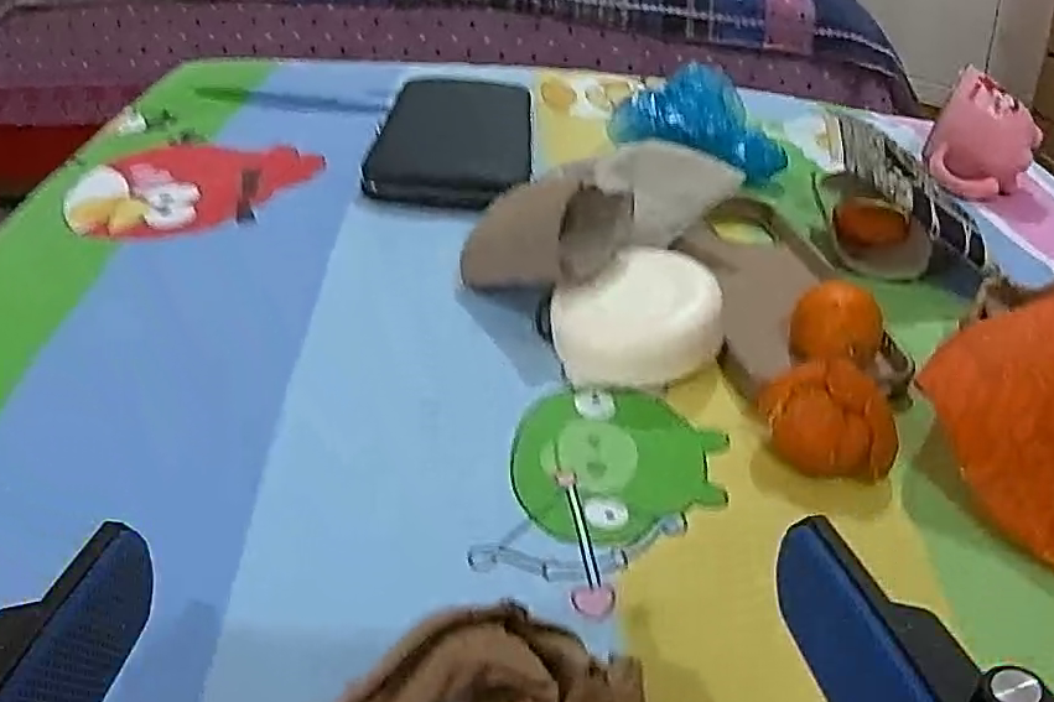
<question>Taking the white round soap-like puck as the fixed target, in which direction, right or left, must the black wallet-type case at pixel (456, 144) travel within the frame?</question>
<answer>Right</answer>
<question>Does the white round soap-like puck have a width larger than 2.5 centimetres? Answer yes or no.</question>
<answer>Yes</answer>
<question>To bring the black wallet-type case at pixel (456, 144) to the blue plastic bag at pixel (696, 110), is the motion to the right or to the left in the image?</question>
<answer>Right</answer>
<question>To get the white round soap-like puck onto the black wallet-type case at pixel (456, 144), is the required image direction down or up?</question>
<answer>Up</answer>
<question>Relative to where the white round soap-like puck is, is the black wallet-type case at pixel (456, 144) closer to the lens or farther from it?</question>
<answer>Farther</answer>
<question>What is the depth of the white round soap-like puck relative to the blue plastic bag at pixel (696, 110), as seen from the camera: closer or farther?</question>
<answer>Closer</answer>
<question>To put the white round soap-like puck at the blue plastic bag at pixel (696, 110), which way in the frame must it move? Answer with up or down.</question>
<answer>Up</answer>
